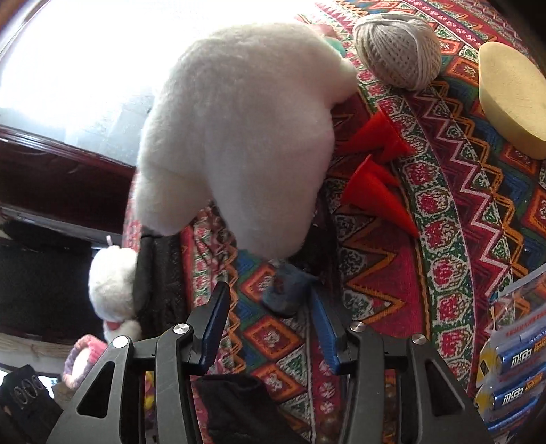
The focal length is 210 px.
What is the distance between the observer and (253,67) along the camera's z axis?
90 mm

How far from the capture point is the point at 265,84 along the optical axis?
0.093 m

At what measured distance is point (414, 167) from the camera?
11.0 centimetres

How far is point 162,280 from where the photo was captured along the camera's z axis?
23.3cm

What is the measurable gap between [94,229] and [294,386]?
1.838m

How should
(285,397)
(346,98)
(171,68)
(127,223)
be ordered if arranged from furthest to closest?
(127,223) > (346,98) > (285,397) > (171,68)

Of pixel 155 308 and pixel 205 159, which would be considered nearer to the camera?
pixel 205 159

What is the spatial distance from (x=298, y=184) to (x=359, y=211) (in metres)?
0.050

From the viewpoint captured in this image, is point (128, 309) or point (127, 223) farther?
point (127, 223)

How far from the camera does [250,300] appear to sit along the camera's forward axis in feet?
0.545

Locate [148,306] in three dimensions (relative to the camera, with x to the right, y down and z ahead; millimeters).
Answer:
(-163, 109, 230)

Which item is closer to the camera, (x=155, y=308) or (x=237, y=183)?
(x=237, y=183)

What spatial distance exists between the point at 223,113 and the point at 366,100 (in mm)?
115

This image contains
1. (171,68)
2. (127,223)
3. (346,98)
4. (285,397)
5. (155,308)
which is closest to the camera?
(171,68)

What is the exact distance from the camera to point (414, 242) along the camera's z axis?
0.103 m

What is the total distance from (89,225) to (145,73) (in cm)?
141.3

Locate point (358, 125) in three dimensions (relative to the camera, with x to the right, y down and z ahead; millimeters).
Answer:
(64, -73, 140)

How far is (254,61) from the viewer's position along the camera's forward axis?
0.292ft

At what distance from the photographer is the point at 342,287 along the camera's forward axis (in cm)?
12.4

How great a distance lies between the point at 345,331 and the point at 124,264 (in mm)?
321

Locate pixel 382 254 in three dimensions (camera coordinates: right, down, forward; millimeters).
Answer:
(65, 19, 114)

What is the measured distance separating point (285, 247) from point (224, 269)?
0.093 metres

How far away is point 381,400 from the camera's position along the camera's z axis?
40 millimetres
